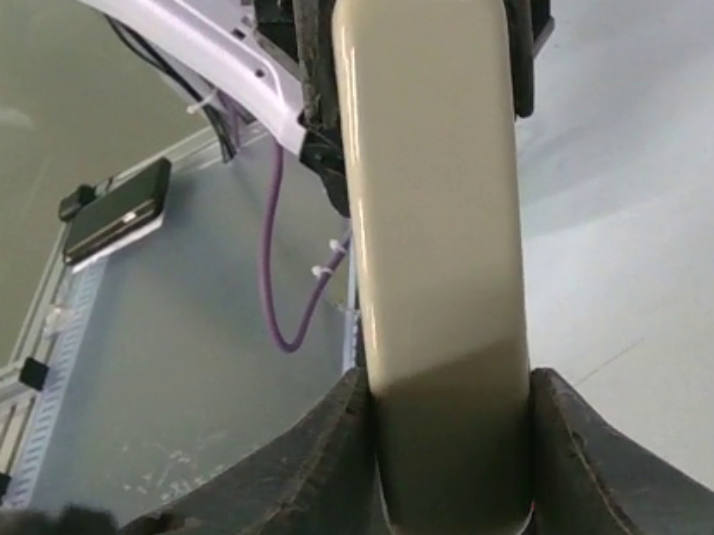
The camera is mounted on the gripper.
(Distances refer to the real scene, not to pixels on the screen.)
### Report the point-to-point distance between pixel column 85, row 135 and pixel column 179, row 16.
Approximately 74.3 cm.

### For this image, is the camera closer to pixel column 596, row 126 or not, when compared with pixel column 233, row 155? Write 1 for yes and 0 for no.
1

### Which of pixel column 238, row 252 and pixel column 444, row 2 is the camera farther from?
Pixel column 238, row 252.

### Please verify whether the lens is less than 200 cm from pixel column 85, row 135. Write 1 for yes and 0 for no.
1

